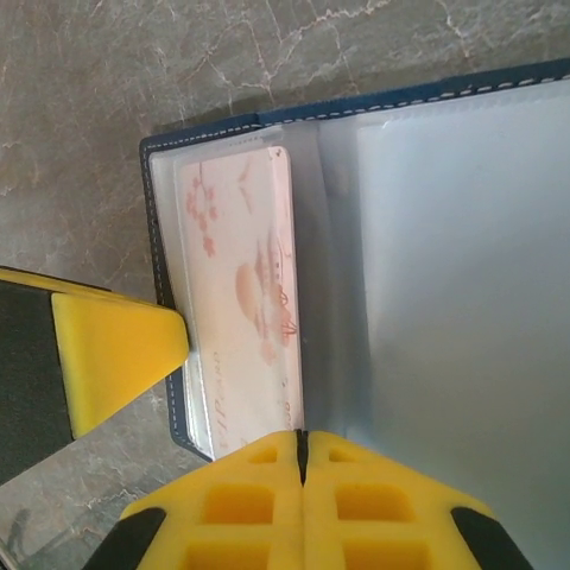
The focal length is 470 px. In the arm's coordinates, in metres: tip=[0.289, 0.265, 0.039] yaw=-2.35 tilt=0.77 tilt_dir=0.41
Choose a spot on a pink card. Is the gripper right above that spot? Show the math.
Pink card: pixel (236, 222)
Spot straight below the gripper: (371, 416)
Error right in the image ≈ -0.027 m
Error up in the image ≈ 0.045 m
Image right, in the arm's axes = (cos(yaw), sin(yaw)) = (cos(-2.35), sin(-2.35)) = (-0.703, -0.711)
Image up, in the arm's axes = (-sin(yaw), cos(yaw)) = (0.711, -0.703)
Move = error right * image right + error up * image up = -0.027 * (-0.703, -0.711) + 0.045 * (0.711, -0.703) = (0.051, -0.012) m
New position = tip + move = (0.289, 0.265) + (0.051, -0.012) = (0.340, 0.253) m
Distance to move = sqrt(0.051^2 + (-0.012)^2) = 0.052 m
Lined up (within 0.02 m)? 0.052 >= 0.02, so no
